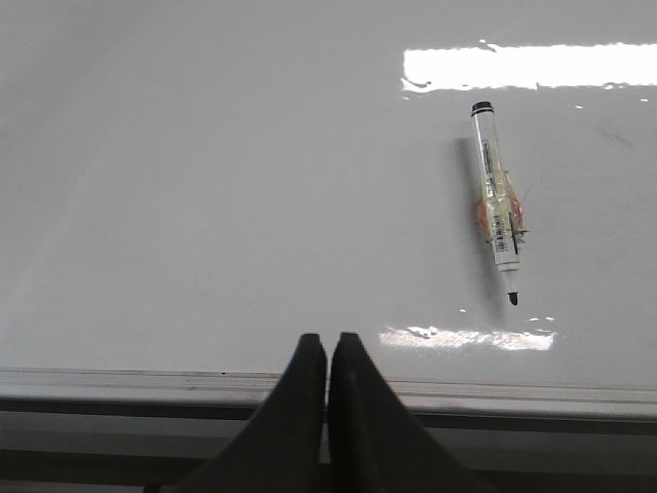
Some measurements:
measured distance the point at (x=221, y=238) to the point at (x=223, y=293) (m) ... 0.039
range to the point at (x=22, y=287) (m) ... 0.350
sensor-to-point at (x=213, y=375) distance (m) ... 0.330
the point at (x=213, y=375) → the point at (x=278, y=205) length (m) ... 0.122
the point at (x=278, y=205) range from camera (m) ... 0.361
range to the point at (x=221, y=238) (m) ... 0.355
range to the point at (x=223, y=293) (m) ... 0.344
